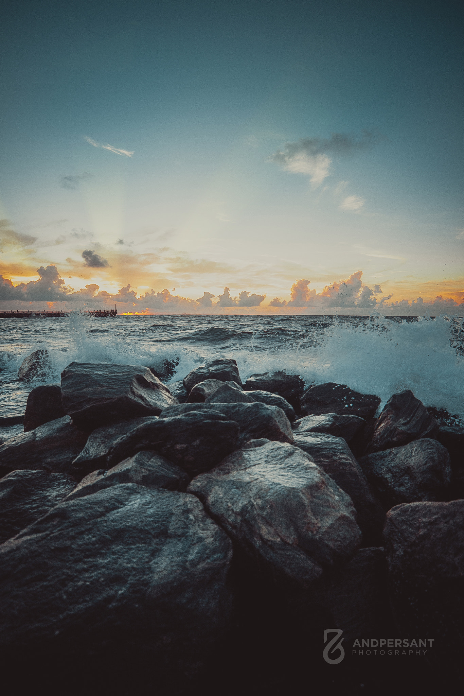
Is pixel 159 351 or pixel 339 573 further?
pixel 159 351

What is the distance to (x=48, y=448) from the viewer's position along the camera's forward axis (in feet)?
13.9

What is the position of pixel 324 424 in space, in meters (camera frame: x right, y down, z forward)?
(1.32, 1.10, 4.44)

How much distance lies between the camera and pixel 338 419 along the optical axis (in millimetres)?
4656

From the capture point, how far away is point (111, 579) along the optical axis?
71.2 inches

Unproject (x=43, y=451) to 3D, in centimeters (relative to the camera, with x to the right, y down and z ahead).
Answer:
(-254, 139, 418)

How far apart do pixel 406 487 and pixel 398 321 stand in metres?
8.40

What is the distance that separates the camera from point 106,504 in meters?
2.27

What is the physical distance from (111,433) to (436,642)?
3552 millimetres

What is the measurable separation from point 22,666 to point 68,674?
0.70 ft

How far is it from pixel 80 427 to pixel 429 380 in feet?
24.4

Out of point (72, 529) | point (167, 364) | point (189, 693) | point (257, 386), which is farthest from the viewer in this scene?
point (167, 364)

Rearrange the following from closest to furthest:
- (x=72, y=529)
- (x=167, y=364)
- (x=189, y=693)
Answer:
(x=189, y=693), (x=72, y=529), (x=167, y=364)

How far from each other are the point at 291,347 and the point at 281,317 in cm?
5714

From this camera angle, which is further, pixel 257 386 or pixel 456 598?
pixel 257 386

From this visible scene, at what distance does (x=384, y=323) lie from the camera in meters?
9.43

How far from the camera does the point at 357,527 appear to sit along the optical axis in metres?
2.31

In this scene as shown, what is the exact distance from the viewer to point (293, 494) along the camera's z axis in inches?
87.8

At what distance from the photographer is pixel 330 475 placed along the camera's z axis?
312 centimetres

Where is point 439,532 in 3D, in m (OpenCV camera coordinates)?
(1.36, 1.21, 2.04)

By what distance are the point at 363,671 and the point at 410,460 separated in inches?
87.1

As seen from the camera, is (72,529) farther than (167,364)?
No

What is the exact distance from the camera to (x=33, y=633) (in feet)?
5.03
